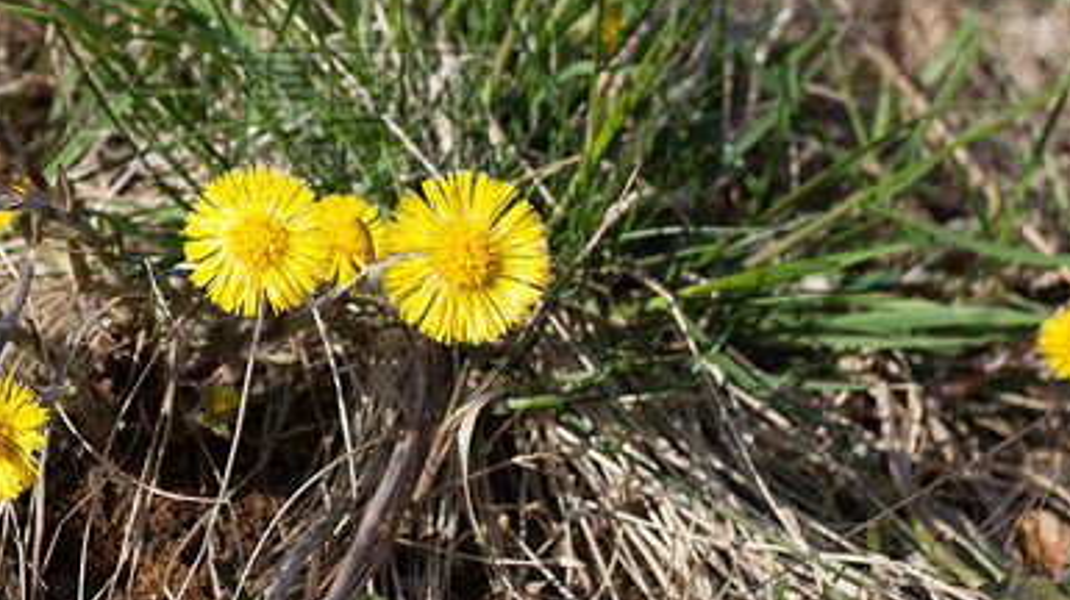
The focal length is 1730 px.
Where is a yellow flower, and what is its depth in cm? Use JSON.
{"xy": [465, 256], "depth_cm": 30.2}
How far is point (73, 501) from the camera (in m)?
0.332
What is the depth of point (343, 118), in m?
0.367
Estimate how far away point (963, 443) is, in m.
0.395
